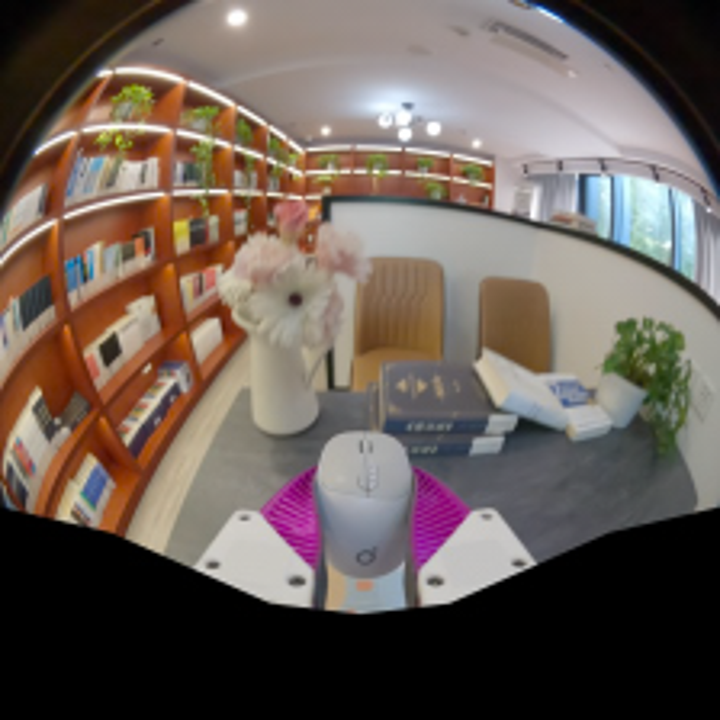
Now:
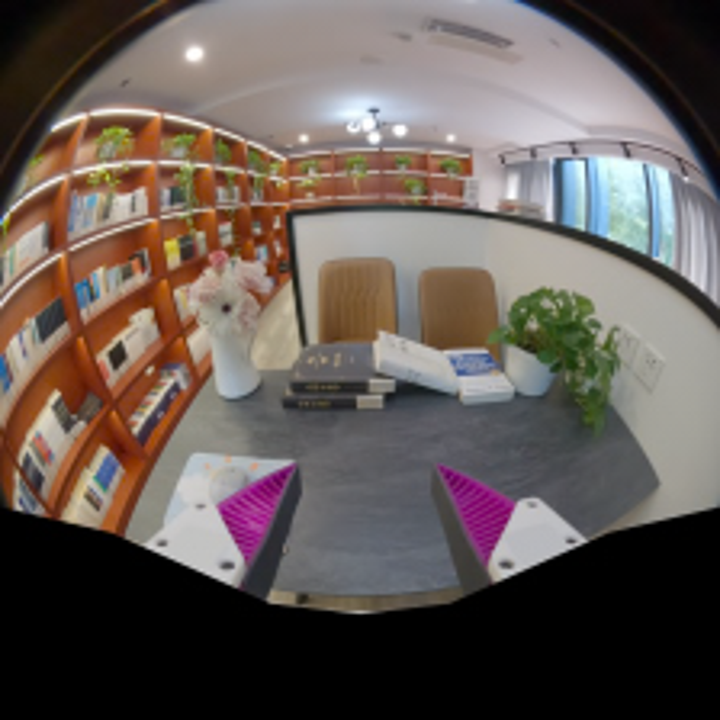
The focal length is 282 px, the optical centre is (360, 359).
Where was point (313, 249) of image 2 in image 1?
hidden
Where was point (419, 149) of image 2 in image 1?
[442, 153]
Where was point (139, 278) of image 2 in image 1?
[142, 260]
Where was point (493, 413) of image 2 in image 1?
[598, 449]
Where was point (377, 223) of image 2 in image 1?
[426, 220]
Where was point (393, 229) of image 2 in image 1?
[443, 229]
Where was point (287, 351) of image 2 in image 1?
hidden
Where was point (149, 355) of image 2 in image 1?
[148, 351]
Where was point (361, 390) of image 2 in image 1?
[479, 430]
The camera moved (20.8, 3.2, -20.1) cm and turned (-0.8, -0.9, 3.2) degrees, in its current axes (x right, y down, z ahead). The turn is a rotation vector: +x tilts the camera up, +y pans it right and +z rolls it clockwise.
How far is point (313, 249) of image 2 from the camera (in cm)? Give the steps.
In image 1: hidden, so can't triangulate
Estimated depth ≈ 148.9 cm
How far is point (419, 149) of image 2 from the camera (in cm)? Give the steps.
In image 1: (442, 153)
Lens distortion: too large to triangulate
Estimated depth ≈ 357.7 cm
